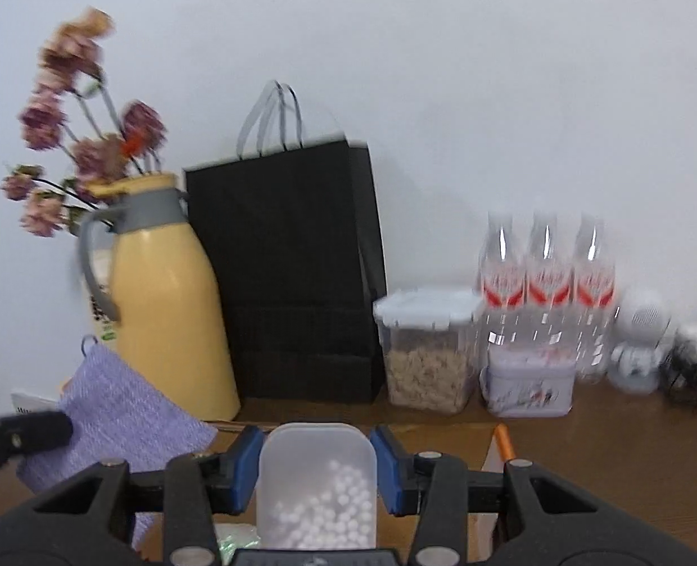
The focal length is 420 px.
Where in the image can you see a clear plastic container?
[316,470]

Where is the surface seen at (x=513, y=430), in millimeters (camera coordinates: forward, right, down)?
(418, 186, 157)

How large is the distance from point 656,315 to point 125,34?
1.00m

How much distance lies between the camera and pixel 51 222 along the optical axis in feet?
1.64

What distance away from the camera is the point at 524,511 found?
66 millimetres

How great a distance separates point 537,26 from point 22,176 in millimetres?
836

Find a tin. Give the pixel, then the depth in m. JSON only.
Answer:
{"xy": [527, 383], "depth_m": 0.437}

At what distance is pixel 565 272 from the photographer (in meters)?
0.49

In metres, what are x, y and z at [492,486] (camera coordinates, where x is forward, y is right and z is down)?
(0.085, 0.035, 0.046)

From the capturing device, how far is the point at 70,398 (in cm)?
20.8

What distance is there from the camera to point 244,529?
0.716 feet

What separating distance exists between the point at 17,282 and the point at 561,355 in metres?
1.23

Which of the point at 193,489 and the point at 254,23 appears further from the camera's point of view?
the point at 254,23

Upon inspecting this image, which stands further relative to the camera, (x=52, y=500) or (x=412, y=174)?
(x=412, y=174)

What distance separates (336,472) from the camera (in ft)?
0.35

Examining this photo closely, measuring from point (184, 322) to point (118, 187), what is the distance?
17.4 centimetres

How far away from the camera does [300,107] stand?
58.3 cm

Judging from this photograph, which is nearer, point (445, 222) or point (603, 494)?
point (603, 494)

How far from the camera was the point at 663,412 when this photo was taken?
393 millimetres
